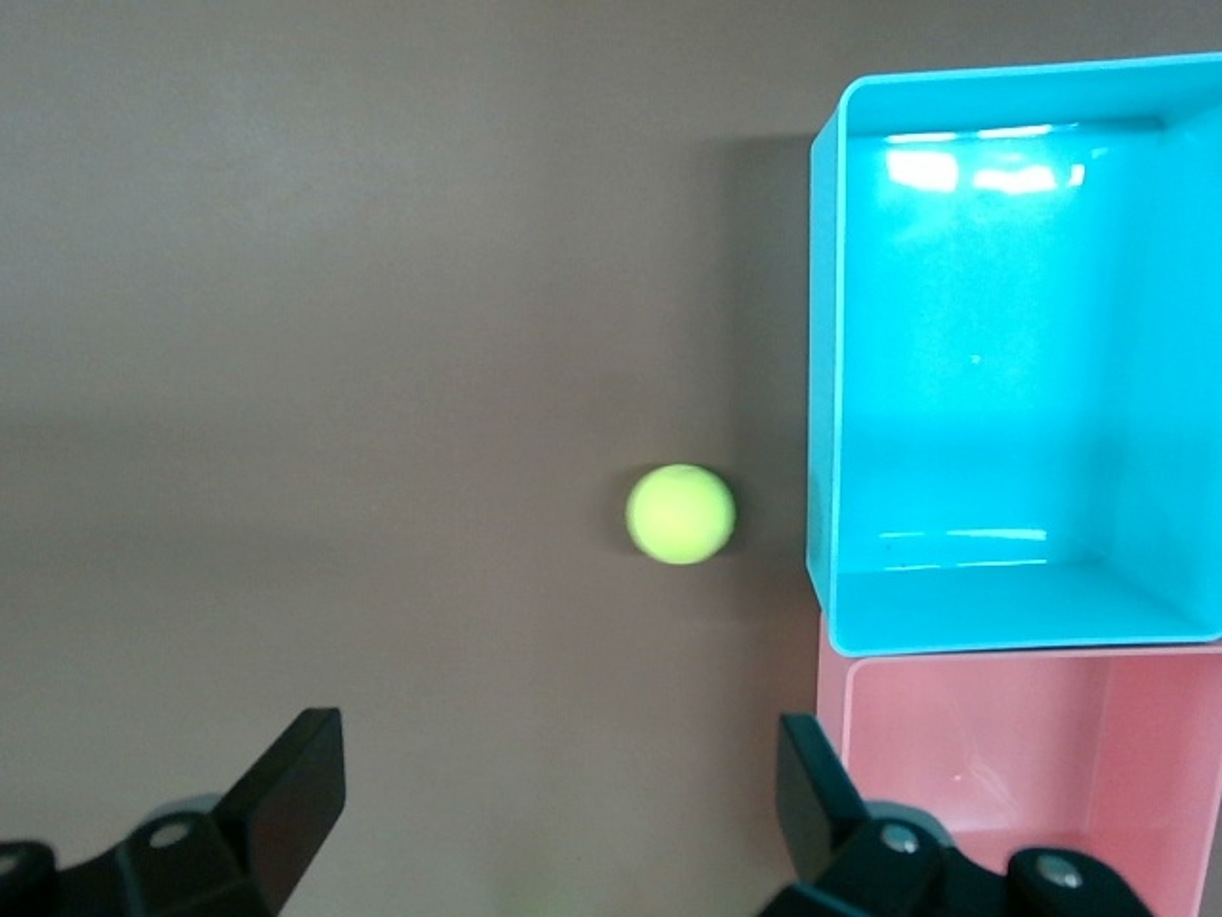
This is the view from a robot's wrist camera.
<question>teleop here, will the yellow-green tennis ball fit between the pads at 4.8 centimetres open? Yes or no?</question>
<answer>No.</answer>
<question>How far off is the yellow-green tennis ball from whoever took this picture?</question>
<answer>48.1 centimetres.</answer>
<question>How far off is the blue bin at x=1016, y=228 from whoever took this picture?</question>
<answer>47.6 centimetres.</answer>
